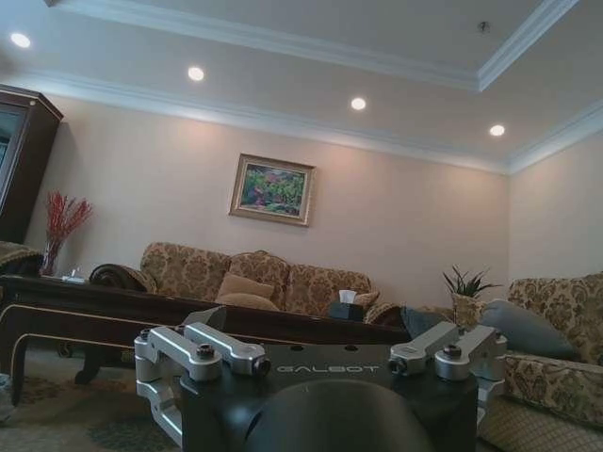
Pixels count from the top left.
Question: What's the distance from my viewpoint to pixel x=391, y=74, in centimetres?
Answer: Its depth is about 304.5 cm.

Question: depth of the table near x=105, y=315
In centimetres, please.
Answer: 134.6 cm.

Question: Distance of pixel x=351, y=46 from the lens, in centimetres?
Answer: Around 296.9 cm.

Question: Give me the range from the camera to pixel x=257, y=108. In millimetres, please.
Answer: 3859 mm.

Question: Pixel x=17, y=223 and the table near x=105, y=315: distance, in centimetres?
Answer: Best guess: 261.5 cm.

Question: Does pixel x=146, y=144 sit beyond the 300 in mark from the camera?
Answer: no

